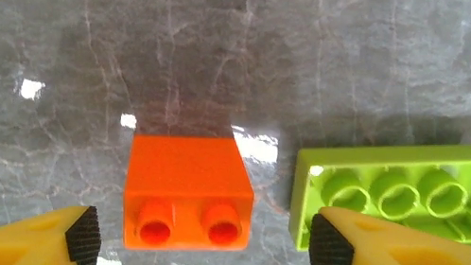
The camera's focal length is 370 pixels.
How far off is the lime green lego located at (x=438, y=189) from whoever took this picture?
approximately 4.5 inches
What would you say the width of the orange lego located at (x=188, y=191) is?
approximately 1.2 inches
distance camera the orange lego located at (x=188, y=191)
approximately 3.6 inches
